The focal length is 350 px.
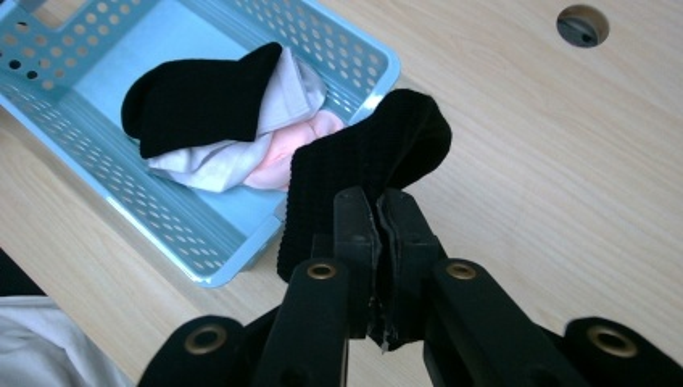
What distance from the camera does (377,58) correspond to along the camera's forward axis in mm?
263

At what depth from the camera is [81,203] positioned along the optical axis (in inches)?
12.93

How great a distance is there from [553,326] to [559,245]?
66 mm

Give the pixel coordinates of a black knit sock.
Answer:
(363, 173)

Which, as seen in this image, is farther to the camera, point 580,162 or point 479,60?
point 479,60

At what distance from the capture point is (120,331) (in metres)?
0.300

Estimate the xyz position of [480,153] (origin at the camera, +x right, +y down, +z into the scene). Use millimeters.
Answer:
(127, -36, 318)

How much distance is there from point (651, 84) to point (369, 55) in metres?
0.273

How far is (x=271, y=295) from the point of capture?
30.0cm

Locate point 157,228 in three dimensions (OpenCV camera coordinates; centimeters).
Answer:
(-13.0, 2.5, 24.6)

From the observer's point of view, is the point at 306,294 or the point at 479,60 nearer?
the point at 306,294

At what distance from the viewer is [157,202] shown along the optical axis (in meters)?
0.301

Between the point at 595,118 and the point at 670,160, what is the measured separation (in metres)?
0.071

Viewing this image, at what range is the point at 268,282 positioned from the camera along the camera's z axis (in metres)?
0.302

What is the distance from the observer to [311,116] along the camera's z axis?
311 mm

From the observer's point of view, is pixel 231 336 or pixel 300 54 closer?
pixel 231 336

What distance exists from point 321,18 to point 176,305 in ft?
0.875

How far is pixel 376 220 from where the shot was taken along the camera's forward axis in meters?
0.095
